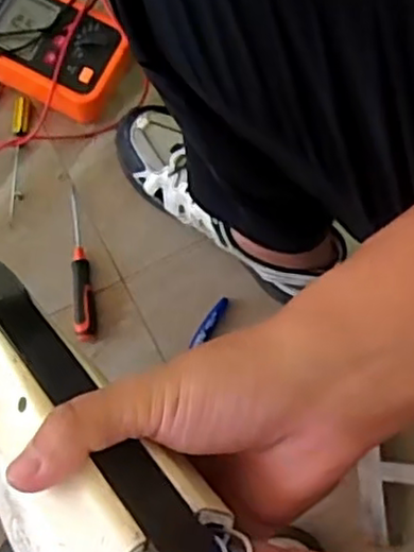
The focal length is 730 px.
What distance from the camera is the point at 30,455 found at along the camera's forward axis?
0.258 meters

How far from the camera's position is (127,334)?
0.744 metres

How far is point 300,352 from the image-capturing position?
267 millimetres

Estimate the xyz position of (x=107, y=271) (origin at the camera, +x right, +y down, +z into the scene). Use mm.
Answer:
(-104, -5, 762)

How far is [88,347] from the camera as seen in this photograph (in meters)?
0.730

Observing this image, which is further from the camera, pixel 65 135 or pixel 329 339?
pixel 65 135

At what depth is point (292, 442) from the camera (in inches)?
10.71

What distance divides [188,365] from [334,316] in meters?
0.056

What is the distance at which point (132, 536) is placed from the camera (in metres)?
0.248

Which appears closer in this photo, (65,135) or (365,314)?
(365,314)

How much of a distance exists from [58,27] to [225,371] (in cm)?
57.5

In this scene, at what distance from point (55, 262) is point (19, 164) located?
0.116m

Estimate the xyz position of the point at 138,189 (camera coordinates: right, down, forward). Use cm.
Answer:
(-7.2, -9.1, 75.9)

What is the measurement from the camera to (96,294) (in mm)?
752

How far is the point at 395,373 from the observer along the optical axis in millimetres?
271

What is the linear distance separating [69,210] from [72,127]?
9.3 cm

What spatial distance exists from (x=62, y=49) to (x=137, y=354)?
1.055 ft

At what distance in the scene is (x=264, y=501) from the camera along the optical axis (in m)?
0.289

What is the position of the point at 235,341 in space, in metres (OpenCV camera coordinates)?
(0.010, 0.024, 0.271)

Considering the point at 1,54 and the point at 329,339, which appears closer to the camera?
the point at 329,339

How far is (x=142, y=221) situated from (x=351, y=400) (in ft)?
1.732
